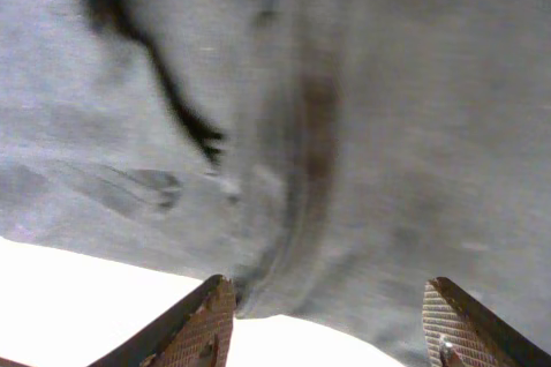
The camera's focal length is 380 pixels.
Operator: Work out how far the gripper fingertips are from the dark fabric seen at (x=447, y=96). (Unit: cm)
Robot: About 8.8 cm from the dark fabric seen at (x=447, y=96).
